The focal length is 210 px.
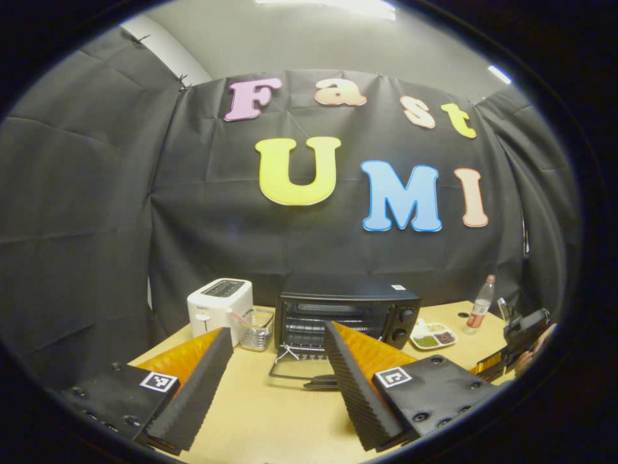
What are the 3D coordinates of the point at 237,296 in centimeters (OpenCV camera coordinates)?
(-18.4, 19.5, 49.9)

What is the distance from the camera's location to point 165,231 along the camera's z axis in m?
0.746

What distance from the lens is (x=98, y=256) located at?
424 mm

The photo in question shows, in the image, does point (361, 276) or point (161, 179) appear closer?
point (361, 276)

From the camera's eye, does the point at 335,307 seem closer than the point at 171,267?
Yes

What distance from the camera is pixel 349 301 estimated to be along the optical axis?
433 mm

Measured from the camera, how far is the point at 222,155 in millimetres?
799

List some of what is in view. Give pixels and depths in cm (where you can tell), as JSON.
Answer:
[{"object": "toaster", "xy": [220, 303], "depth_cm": 43.4}, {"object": "tray", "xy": [435, 336]}, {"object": "open oven", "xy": [345, 312], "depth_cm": 62.9}]

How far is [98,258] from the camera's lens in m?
0.424

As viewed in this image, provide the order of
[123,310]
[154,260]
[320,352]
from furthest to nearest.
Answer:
[154,260], [123,310], [320,352]

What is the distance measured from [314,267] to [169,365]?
73.0 cm

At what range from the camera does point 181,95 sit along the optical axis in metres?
0.812

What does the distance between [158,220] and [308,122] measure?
84.7 cm

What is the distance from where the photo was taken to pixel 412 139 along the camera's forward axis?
0.799m

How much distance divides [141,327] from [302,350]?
2.341 feet

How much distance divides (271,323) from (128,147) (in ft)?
3.151

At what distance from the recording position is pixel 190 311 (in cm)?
42.5

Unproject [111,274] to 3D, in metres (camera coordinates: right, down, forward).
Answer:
(-0.707, 0.177, 0.474)
